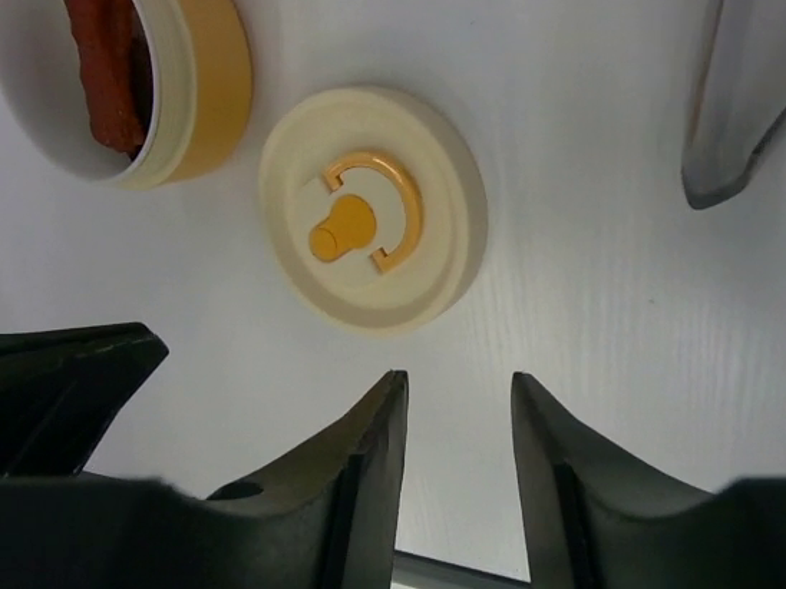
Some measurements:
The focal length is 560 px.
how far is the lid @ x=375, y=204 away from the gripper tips roughly 130 mm
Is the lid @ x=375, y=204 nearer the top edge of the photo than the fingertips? Yes.
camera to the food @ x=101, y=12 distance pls Looks like 247 mm.
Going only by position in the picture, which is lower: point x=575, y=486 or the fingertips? In the picture, point x=575, y=486 appears lower than the fingertips.
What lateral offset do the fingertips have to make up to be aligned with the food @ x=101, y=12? My estimate is 160 mm left.
